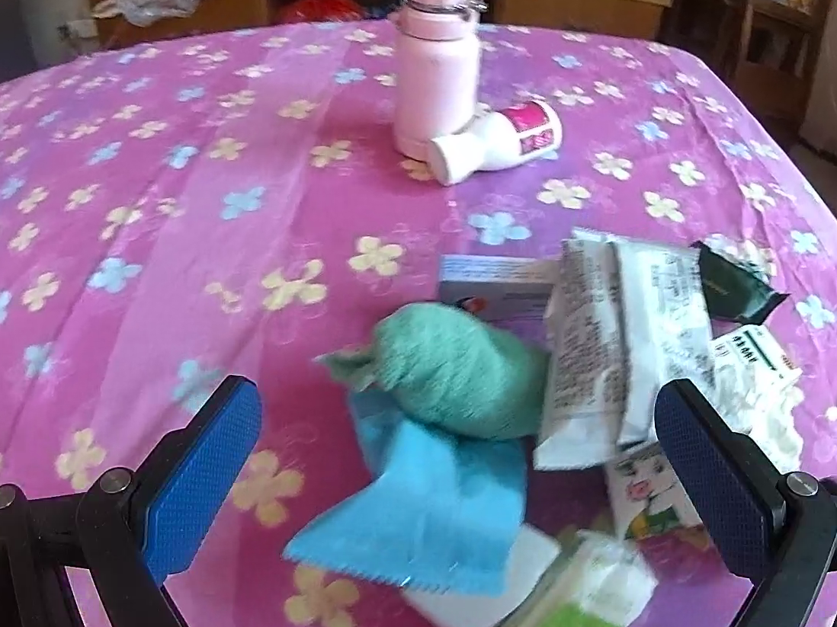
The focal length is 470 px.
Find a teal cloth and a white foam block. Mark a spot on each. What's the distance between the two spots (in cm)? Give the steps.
Teal cloth: pixel (454, 371), depth ≈ 19.0 cm
White foam block: pixel (458, 615), depth ≈ 14.4 cm
Offset across the image ≈ 9.3 cm
Depth offset = 19.0 − 14.4 = 4.6 cm
Straight-line distance = √(offset across the image² + depth offset²) = √(9.3² + 4.6²) = 10.4 cm
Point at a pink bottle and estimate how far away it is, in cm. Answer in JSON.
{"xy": [437, 17], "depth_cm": 30.8}
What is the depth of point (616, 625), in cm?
14.7
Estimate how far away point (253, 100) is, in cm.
46.6
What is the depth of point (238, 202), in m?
0.348
